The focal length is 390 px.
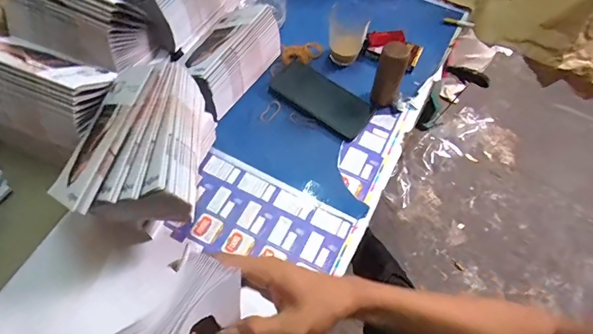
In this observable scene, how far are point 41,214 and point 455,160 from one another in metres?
1.355

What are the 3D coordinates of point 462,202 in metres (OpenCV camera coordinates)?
(0.619, 0.131, 1.459)

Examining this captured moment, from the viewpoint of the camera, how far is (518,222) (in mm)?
1416

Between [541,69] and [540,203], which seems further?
[540,203]

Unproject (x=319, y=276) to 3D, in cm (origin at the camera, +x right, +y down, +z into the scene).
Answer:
(2.1, 9.8, 35.2)

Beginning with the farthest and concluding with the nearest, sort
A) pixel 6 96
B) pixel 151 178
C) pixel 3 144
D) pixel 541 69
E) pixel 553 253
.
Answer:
pixel 553 253
pixel 541 69
pixel 3 144
pixel 6 96
pixel 151 178

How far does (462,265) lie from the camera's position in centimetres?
133.0

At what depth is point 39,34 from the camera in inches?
21.40

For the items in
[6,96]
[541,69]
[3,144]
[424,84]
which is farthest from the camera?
[541,69]

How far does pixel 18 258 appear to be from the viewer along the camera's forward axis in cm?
49.1

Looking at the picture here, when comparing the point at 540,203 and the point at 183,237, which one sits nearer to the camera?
the point at 183,237

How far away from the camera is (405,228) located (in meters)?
1.388

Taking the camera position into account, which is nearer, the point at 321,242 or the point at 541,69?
the point at 321,242

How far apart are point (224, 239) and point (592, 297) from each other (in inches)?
60.42

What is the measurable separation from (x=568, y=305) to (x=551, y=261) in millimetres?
149

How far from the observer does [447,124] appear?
1560 millimetres

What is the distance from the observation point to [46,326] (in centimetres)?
47.2

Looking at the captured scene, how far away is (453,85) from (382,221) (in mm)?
701

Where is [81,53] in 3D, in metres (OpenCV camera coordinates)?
(-0.293, -0.156, 0.535)

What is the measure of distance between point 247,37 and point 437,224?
1.066 m

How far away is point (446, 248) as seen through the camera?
136.0 cm

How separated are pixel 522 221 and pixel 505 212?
0.217 ft

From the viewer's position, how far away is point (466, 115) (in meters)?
1.606
